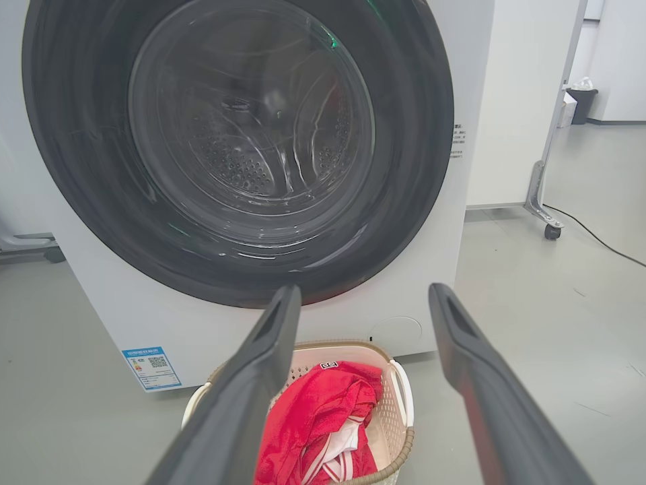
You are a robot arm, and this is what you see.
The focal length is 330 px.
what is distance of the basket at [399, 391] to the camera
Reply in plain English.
The distance between the lens and the basket at [399, 391] is 17.6 inches.
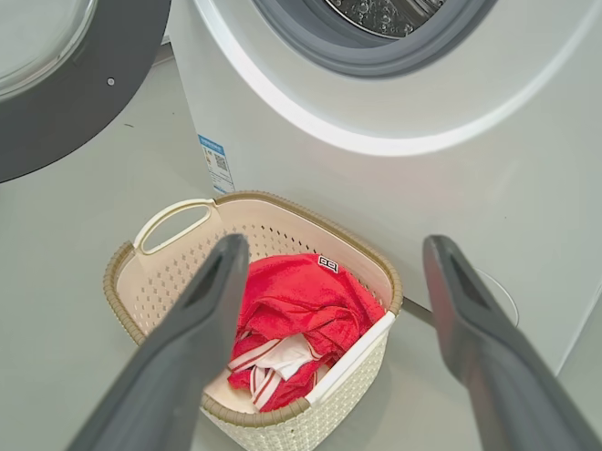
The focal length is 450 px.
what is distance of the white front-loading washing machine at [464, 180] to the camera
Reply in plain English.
The distance between the lens and the white front-loading washing machine at [464, 180] is 15.3 inches.
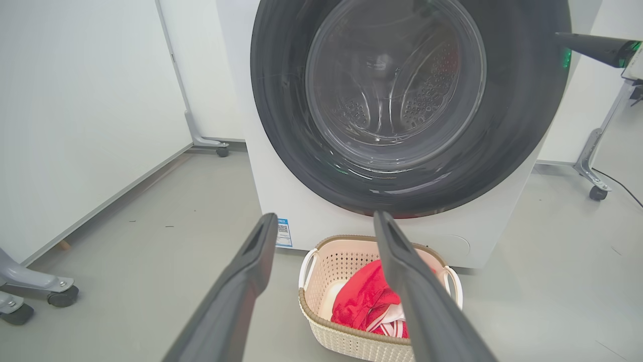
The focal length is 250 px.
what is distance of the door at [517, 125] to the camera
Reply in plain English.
The distance between the lens and the door at [517, 125] is 14.2 inches.
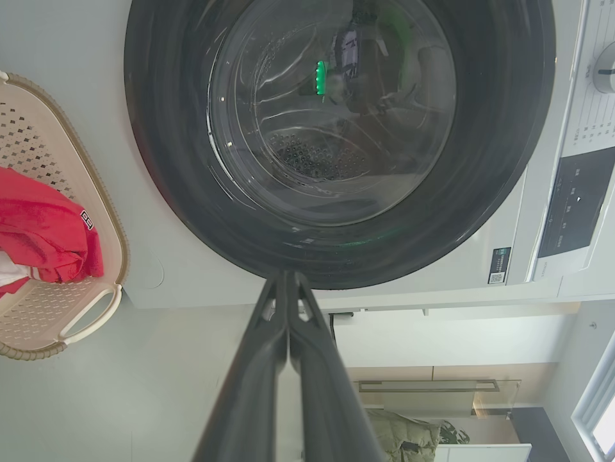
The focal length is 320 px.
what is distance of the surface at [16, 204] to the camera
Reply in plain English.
The distance between the lens and the surface at [16, 204] is 11.9 inches.
